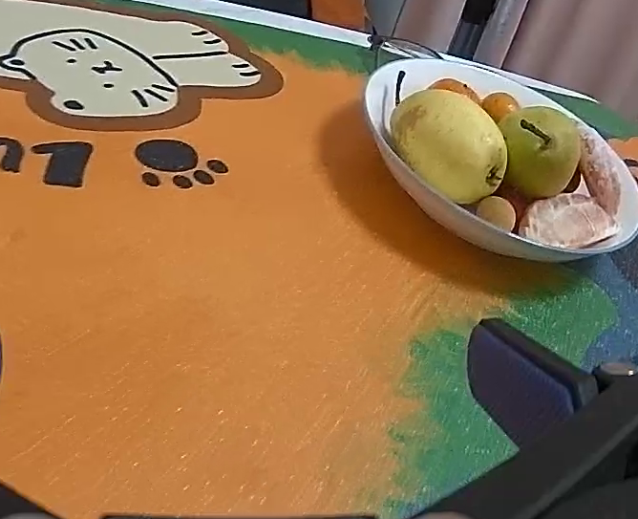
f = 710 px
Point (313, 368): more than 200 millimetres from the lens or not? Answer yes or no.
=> Yes
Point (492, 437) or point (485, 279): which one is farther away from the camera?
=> Point (485, 279)
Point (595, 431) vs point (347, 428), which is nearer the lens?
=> Point (595, 431)
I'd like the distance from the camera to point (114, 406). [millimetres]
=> 275 millimetres
